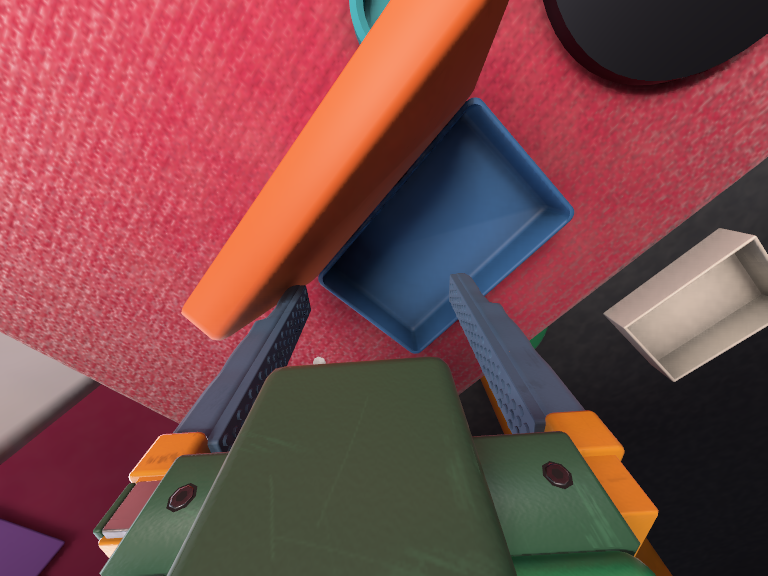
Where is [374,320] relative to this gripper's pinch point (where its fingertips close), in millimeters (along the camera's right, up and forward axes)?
(-6, -27, 95)

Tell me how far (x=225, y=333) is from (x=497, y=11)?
0.161 m

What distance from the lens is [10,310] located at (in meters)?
0.305

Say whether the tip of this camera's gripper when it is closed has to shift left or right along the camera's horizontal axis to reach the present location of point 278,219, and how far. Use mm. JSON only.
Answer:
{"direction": "left", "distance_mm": 37}

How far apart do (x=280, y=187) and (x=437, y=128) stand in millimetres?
117

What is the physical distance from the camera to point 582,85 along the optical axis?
223 mm

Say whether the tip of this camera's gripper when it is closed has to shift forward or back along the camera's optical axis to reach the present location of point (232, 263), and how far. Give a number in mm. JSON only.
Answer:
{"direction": "back", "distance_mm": 51}

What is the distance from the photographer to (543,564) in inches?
1.60

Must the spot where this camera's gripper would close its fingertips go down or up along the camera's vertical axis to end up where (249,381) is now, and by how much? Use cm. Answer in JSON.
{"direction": "down", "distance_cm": 2.8}

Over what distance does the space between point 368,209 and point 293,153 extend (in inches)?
3.76

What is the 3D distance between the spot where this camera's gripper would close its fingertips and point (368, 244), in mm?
112

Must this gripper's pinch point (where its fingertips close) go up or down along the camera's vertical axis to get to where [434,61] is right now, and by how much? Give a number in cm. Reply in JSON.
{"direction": "up", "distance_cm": 7.2}

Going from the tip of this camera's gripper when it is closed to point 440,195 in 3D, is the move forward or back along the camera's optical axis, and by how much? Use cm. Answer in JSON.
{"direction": "forward", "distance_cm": 8.4}

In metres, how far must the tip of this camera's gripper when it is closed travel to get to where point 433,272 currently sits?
0.126

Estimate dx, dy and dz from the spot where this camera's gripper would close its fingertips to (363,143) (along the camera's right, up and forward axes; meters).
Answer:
(-0.004, 0.051, -0.071)

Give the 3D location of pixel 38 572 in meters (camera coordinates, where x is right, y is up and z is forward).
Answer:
(-0.624, -0.514, 0.527)

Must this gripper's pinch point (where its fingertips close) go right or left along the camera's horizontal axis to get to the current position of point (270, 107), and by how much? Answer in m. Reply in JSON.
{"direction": "left", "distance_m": 0.086}

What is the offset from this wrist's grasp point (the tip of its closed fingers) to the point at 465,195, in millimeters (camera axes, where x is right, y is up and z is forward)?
(74, 83, 84)

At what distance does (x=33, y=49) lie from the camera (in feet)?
0.706

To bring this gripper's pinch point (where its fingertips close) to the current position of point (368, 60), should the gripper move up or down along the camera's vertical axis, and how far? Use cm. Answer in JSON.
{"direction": "up", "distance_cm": 7.3}
